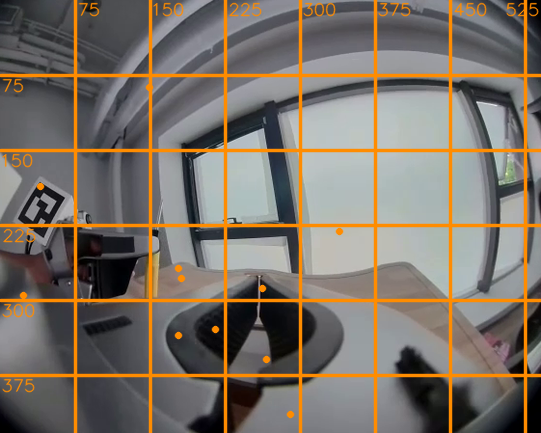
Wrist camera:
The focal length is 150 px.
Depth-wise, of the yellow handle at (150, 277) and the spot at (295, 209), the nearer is the yellow handle at (150, 277).
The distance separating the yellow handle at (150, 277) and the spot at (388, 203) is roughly 1131 mm.
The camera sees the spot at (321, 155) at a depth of 902 mm.
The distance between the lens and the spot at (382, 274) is 470 mm.
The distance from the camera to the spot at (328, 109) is 834 mm.
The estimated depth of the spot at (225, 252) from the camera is 1238 mm.
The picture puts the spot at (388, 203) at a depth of 800 mm.
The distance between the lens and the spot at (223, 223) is 1217 mm.
